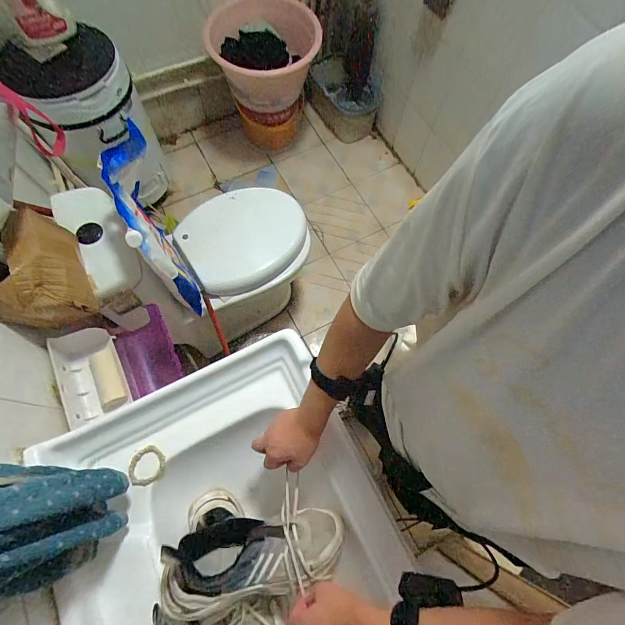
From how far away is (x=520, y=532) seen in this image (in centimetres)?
31.6

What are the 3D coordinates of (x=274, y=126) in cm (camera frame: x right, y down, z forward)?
(-15.2, -75.4, 144.4)

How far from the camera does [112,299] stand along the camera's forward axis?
0.81 meters

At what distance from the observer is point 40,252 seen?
0.66m

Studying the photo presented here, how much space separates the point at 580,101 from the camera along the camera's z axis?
0.18m

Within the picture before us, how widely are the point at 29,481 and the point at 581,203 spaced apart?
560 millimetres

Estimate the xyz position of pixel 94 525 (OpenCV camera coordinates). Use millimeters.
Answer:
(-283, 276, 463)

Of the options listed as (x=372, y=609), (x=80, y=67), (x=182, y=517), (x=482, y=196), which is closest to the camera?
(x=482, y=196)

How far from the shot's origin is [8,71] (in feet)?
3.40

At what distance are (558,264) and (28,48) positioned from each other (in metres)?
1.36

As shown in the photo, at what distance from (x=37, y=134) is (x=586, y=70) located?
1.21 meters

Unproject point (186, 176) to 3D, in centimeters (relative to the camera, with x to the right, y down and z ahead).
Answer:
(-51.2, -55.4, 145.5)

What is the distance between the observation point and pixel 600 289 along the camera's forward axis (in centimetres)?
20.1

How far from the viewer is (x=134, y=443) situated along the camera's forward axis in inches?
24.26

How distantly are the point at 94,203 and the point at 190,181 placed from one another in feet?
2.40

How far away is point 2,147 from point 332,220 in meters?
1.19

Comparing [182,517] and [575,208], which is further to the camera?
[182,517]

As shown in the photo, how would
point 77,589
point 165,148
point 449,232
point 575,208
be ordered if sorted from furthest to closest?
point 165,148, point 77,589, point 449,232, point 575,208

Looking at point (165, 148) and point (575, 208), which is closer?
point (575, 208)

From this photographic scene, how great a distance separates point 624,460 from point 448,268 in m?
0.17

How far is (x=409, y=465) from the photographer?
51.0 centimetres

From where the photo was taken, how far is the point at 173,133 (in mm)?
1489

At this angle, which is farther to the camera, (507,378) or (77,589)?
(77,589)
